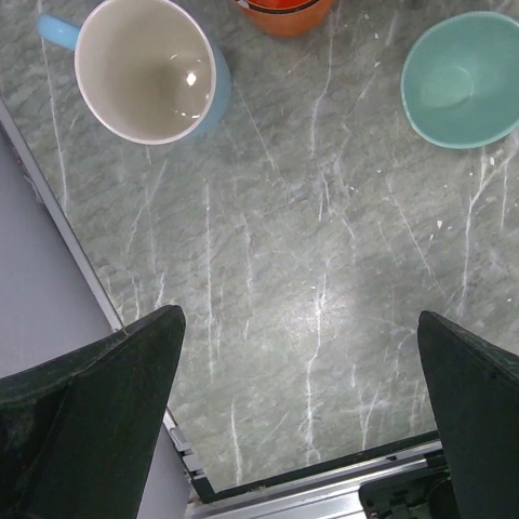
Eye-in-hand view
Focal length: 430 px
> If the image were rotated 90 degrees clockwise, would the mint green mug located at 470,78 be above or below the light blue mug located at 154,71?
below
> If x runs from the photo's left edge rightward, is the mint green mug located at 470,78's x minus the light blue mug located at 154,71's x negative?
no
